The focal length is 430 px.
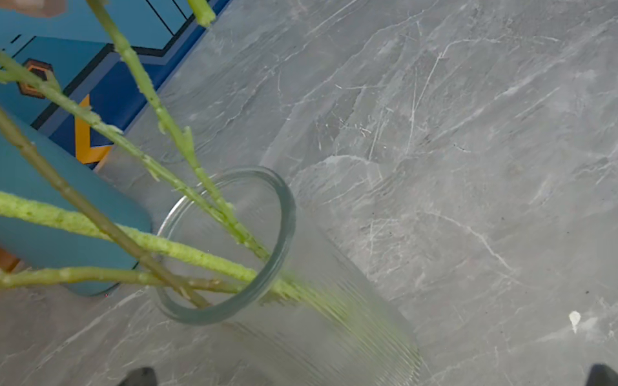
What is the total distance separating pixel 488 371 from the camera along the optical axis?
0.993ft

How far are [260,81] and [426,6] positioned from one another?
24.0 cm

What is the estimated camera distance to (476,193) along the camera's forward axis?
0.372m

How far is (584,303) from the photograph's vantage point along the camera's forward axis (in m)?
0.294

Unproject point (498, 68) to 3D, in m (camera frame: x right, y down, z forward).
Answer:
(0.203, -0.126, 0.433)

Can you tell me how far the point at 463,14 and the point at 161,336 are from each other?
461mm

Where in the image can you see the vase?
(305, 327)

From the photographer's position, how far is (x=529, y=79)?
407 mm

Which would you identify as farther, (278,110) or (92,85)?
(92,85)

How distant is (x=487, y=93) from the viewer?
1.386 ft

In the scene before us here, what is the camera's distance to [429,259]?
36.1cm

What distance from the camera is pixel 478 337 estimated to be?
31.6 centimetres

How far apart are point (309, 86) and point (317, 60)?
4.5 cm

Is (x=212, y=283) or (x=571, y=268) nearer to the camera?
(x=212, y=283)

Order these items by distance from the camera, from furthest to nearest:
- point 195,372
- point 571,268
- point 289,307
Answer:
point 195,372 → point 571,268 → point 289,307

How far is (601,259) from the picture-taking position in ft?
0.990

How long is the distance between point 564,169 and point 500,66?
13.9cm

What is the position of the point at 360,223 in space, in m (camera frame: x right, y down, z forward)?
(0.049, 0.025, 0.408)
